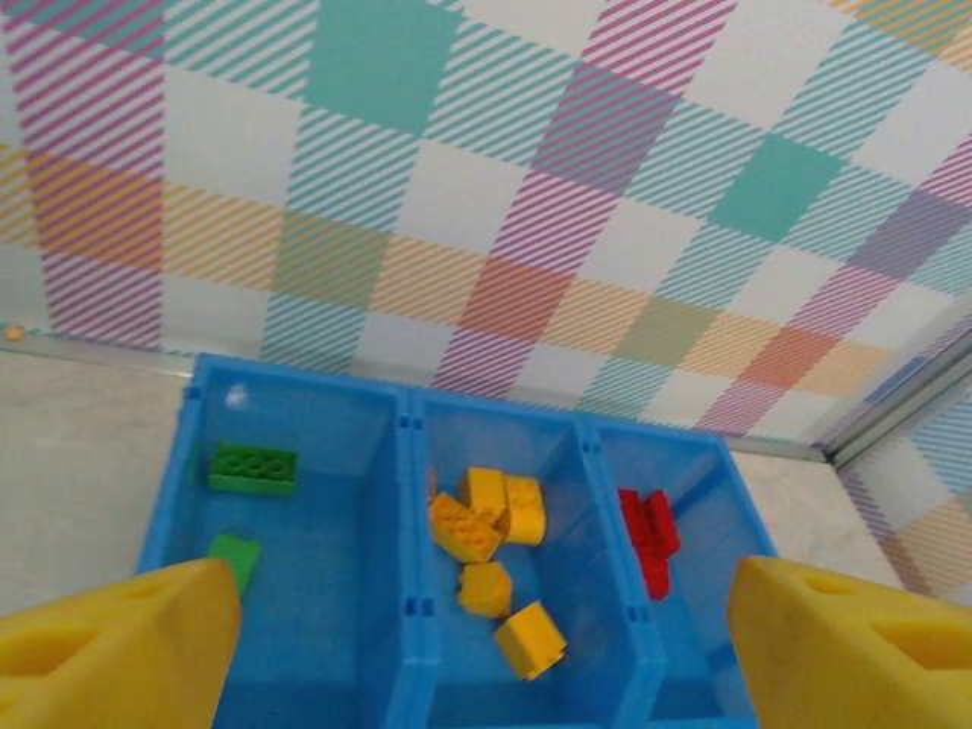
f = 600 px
Tell me how far it is between the yellow brick near x=532, y=641 and the small green brick near x=240, y=553. [millimetres]
Answer:
about 218 millimetres
For my lab report, what is the width of the yellow brick near x=532, y=641? [millimetres]
Answer:
about 43 millimetres
Give the depth of the small green brick near x=240, y=553 relative to the camera. [millimetres]
Answer:
about 405 millimetres
